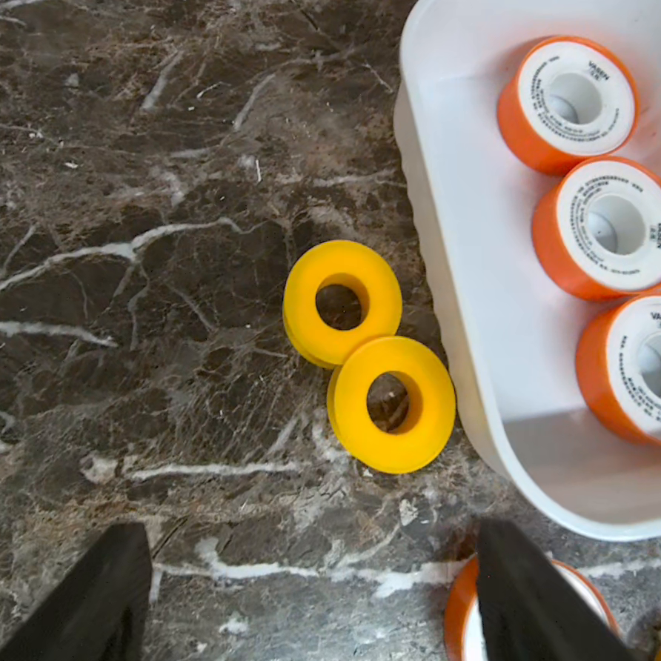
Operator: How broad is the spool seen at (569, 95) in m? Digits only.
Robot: 0.067
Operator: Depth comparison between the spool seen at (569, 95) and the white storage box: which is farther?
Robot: spool
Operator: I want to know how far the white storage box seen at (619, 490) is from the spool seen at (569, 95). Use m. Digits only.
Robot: 0.197
